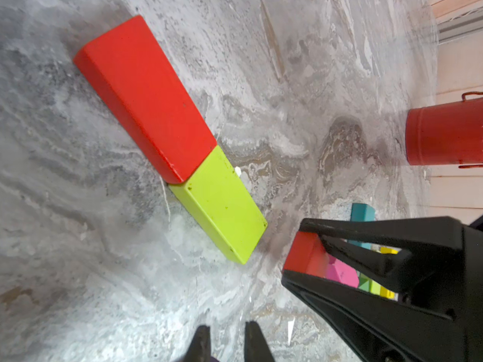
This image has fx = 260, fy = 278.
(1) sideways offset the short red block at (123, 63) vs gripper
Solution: 3.9 centimeters left
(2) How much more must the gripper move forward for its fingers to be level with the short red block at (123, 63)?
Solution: 4.4 centimeters
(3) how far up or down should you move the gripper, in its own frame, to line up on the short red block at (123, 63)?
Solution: 8.3 centimeters up
